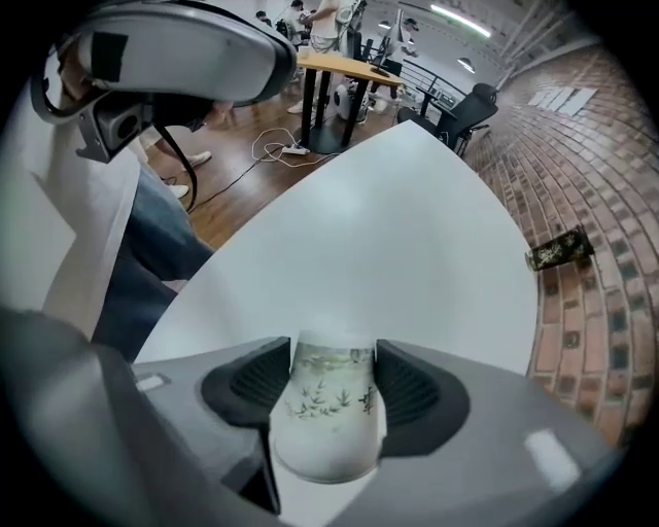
Query: How far away does point <330, 277> sit from the point where this was shot in mm?
Result: 155 mm
Query: Answer this for the image: point <403, 184> closer to the camera than point <212, 283>?
Result: No
Query: At what distance from the camera does point <412, 128> appear in mm?
Result: 306 mm
Query: Point <220, 145> — depth in mm?
Result: 1120 mm
